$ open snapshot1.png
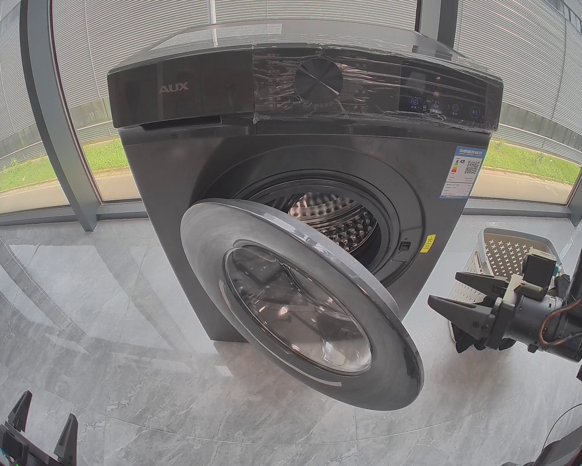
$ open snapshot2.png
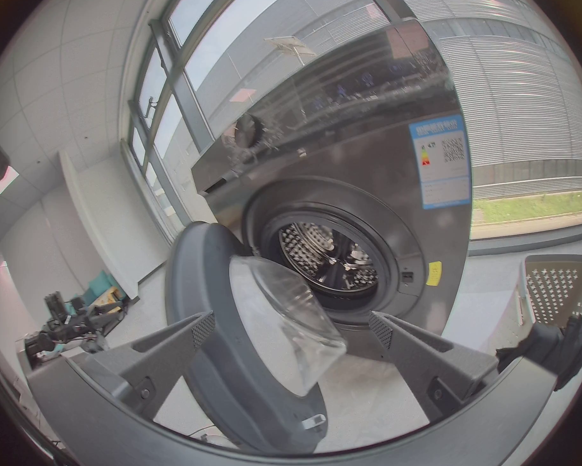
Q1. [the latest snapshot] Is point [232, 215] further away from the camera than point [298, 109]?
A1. Yep.

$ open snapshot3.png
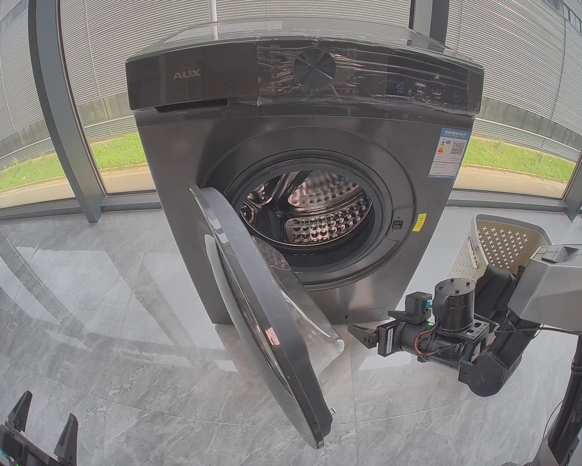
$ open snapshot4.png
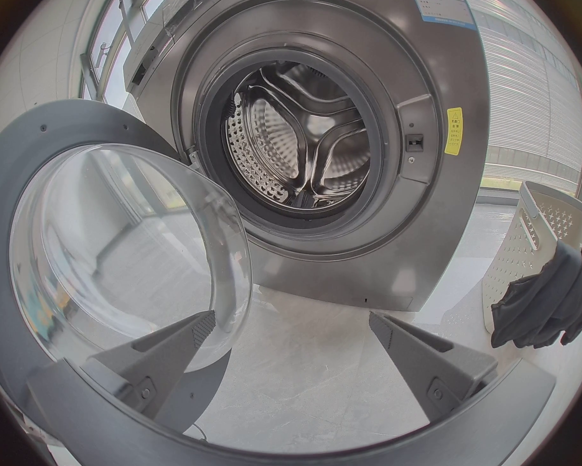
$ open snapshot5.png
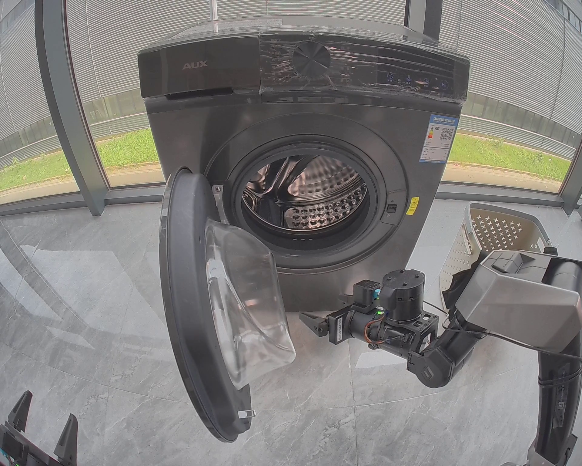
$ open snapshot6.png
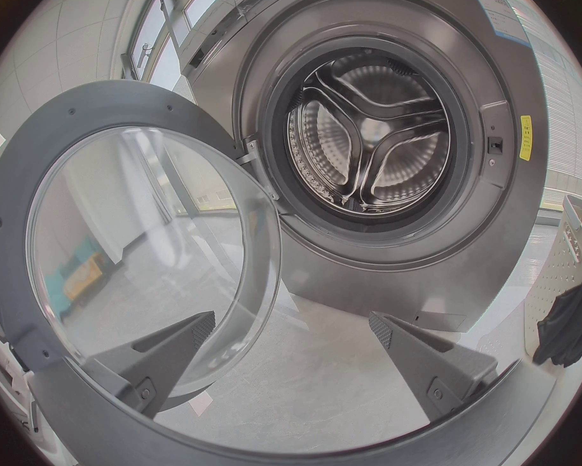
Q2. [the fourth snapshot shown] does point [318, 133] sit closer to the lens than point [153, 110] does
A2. Nope.

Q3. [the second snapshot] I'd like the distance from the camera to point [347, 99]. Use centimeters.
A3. The depth is 15.6 cm.

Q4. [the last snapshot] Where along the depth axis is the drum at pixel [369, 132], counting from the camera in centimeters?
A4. Roughly 38.6 cm from the viewpoint.

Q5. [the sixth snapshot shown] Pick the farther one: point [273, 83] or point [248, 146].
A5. I'd go with point [248, 146].

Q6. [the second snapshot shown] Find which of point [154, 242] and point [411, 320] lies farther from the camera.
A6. point [154, 242]

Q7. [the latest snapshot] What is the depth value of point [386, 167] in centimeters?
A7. Close to 42.3 cm.

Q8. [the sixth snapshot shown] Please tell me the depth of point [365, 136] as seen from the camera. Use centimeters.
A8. About 39.8 cm from the camera.

